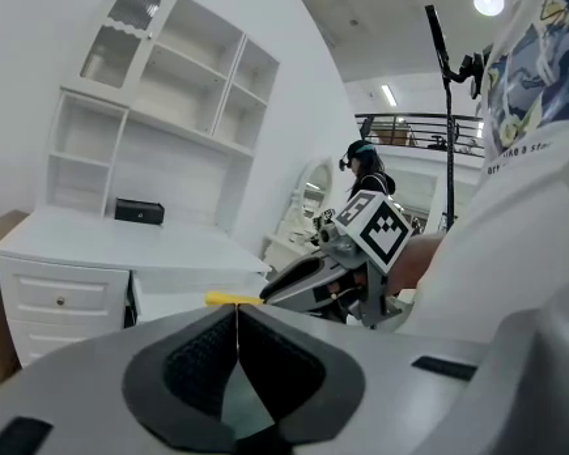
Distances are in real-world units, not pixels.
Prompt: I'd like to know the distance between the point at (x=280, y=50) and the point at (x=148, y=113). Tell me briefly.
Response: roughly 111.6 cm

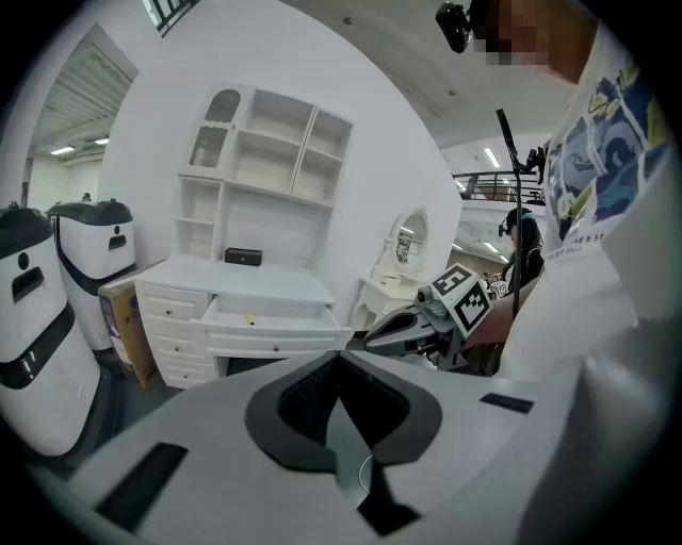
Prompt: I'd like to know the distance between the point at (x=438, y=332) and the point at (x=263, y=224). Tell me briefly.
Response: roughly 115.1 cm

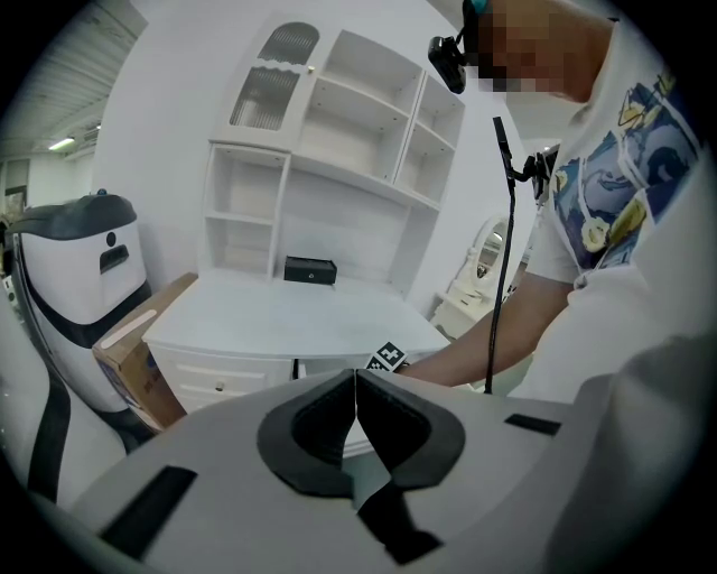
Prompt: I'd like to know the distance between the point at (x=382, y=239) and the point at (x=220, y=331). Tell me briefly.
Response: roughly 83.5 cm

